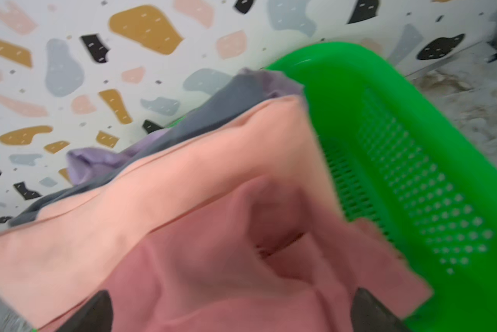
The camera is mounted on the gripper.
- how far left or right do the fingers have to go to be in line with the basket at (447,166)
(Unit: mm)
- right by 128 millimeters
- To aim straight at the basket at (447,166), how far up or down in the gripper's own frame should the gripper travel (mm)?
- up by 13 millimeters
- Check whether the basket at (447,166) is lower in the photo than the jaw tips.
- no
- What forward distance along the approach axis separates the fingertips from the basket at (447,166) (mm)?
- 70 millimeters
